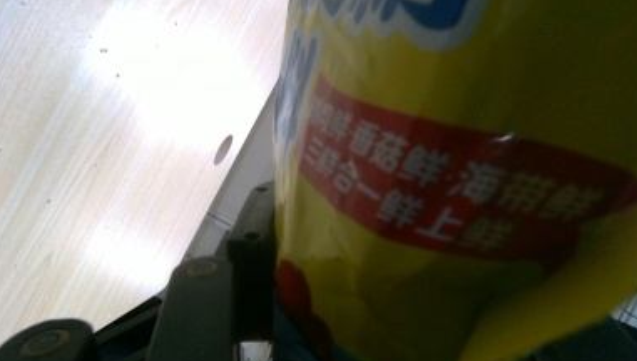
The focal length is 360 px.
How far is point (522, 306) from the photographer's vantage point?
0.06 m

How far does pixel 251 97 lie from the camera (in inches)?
21.24

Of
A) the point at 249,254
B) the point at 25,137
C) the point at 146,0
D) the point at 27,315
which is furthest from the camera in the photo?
the point at 27,315

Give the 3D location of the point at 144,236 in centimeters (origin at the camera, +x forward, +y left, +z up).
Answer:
(41.2, 19.9, -6.4)

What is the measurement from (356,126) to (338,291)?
2.9cm

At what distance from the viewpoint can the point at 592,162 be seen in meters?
0.05

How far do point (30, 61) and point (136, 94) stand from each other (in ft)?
0.30

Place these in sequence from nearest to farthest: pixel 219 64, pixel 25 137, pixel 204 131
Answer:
1. pixel 25 137
2. pixel 219 64
3. pixel 204 131

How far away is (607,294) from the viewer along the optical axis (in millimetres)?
52

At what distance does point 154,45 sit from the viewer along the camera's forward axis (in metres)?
0.26

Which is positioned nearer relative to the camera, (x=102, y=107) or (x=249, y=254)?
(x=249, y=254)

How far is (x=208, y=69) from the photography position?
35.8 cm

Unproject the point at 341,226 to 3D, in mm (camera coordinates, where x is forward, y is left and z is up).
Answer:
(60, -4, -8)

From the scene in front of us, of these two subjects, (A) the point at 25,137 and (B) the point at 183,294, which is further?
(A) the point at 25,137

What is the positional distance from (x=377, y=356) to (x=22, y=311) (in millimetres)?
313

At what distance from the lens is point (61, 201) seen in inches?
9.54

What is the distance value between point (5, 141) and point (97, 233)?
14.9 cm

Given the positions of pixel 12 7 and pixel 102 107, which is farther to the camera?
pixel 102 107

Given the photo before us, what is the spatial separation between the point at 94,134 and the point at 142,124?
0.05m

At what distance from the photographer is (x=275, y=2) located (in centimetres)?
43.8

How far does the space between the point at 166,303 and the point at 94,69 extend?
199mm

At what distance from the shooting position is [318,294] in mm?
66

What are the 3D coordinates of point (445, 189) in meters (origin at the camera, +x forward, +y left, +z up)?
(0.051, -0.018, -0.001)
